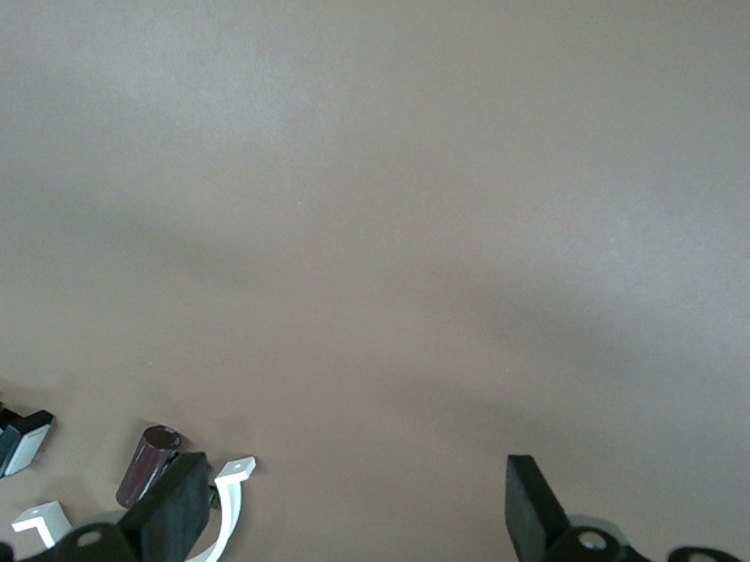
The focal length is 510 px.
The dark cylinder at pixel 146,464, left of the hand or right of it?
Left
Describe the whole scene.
A plain, greyish-beige surface fills most of the view, with soft shadows and patches of light across it. At the lower left are a shiny dark reddish-brown cylinder, a curved white object and a dark block-like item with a pale side. Black gripper fingers reach in from the bottom edge, one on the left and one on the right.
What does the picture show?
It shows a mostly bare greyish-beige surface with a few small objects at the lower left and a black gripper along the bottom edge.
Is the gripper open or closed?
It's open.
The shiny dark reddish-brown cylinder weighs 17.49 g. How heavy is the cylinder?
The cylinder weighs 17.49 g.
